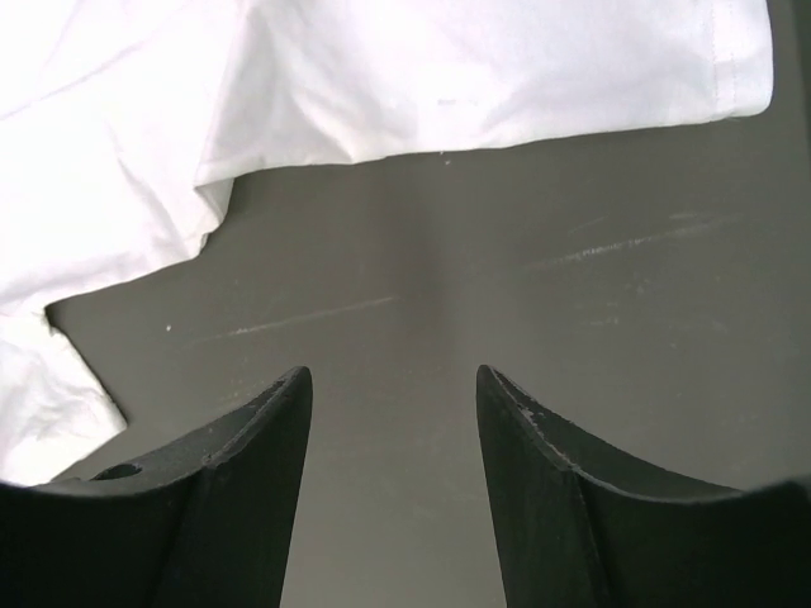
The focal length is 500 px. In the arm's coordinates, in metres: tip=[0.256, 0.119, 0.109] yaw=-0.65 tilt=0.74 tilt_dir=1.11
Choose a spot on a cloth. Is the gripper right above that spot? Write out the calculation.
Cloth: pixel (140, 104)
Where the gripper would land: (429, 320)
Error right in the image ≈ -0.143 m
Error up in the image ≈ 0.104 m
Image right, in the arm's axes = (cos(yaw), sin(yaw)) = (cos(-0.65), sin(-0.65)) = (0.796, -0.605)
Image up, in the arm's axes = (-sin(yaw), cos(yaw)) = (0.605, 0.796)
Move = error right × image right + error up × image up = -0.143 × (0.796, -0.605) + 0.104 × (0.605, 0.796) = (-0.051, 0.169) m
New position = tip + move = (0.256, 0.119) + (-0.051, 0.169) = (0.205, 0.288) m
Length of the move = √((-0.051)² + 0.169²) = 0.177 m
Lined up (within 0.02 m)? 0.177 ≥ 0.02, so no
